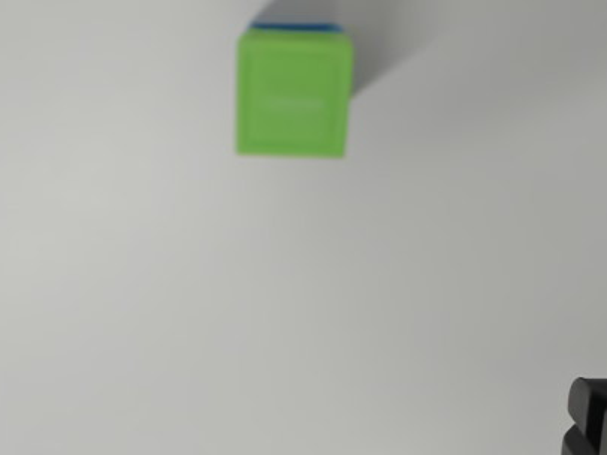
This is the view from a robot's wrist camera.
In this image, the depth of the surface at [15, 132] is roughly 46.1 cm.
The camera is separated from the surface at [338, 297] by 50.0 cm.
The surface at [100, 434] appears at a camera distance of 53.1 cm.
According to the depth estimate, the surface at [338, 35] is 38.8 cm from the camera.
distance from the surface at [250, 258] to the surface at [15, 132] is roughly 16.6 cm
